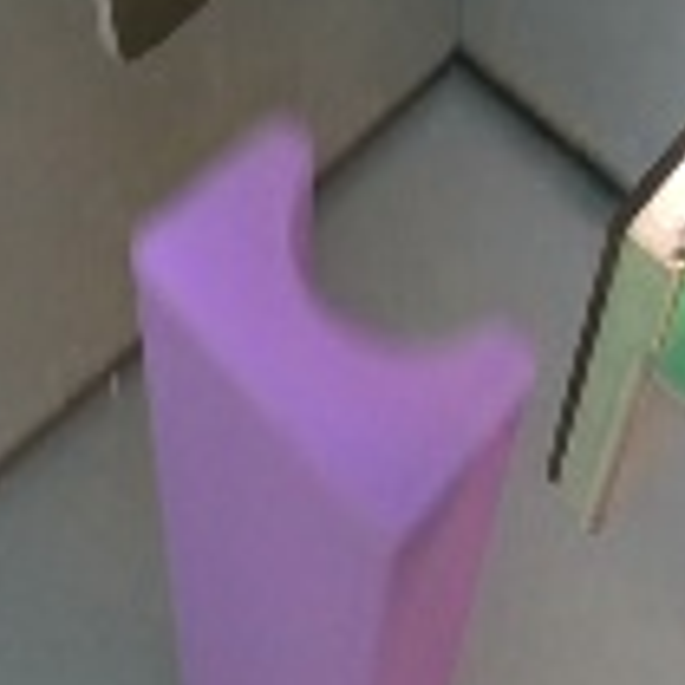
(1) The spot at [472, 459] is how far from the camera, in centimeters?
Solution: 15.2
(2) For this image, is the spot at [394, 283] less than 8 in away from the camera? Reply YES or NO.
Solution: NO
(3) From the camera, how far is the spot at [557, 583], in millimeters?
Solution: 313
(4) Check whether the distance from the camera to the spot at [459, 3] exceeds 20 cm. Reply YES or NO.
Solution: YES
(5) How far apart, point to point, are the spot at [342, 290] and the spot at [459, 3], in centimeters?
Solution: 11.2
